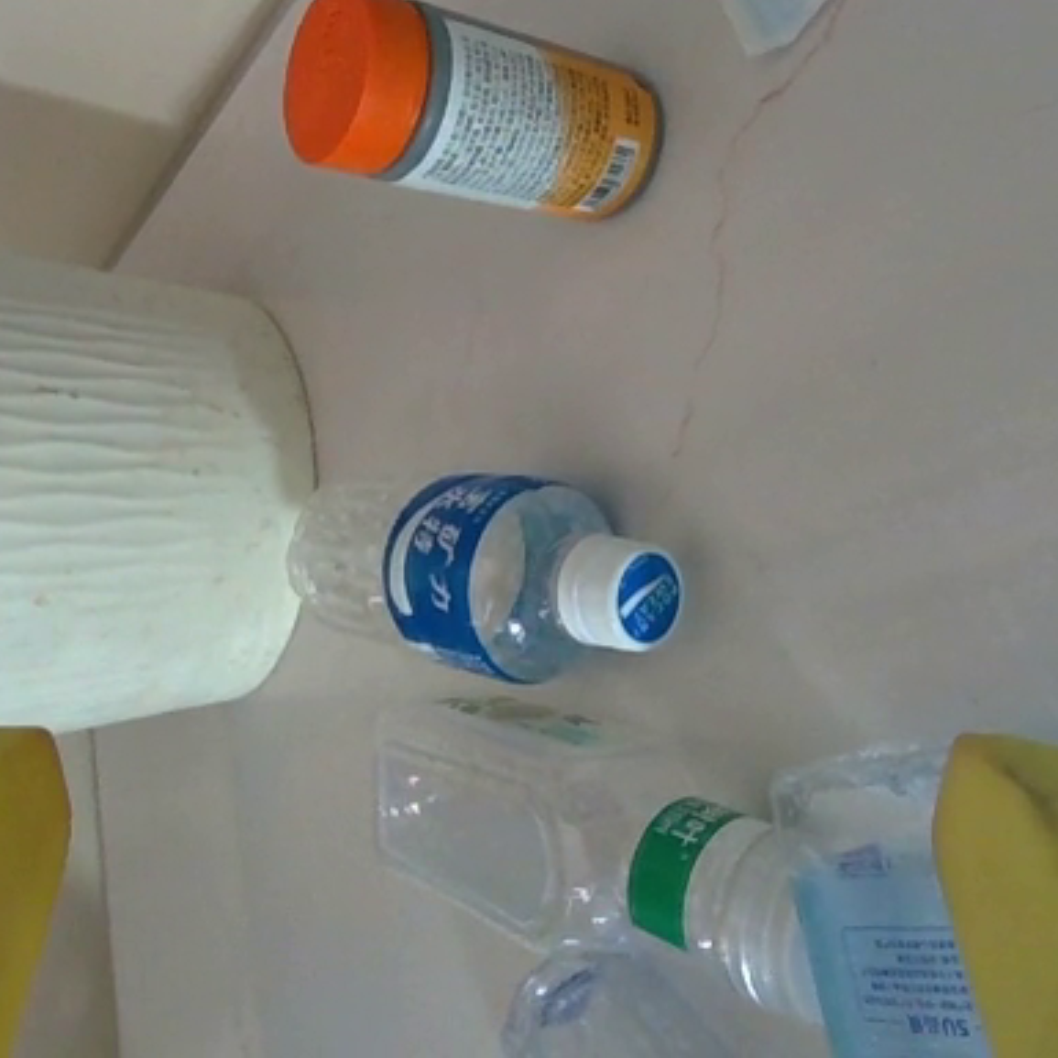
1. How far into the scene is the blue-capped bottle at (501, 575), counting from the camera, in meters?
It's about 0.315 m away.
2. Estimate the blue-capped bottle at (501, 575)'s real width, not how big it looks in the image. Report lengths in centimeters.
I'd say 5.8 cm.
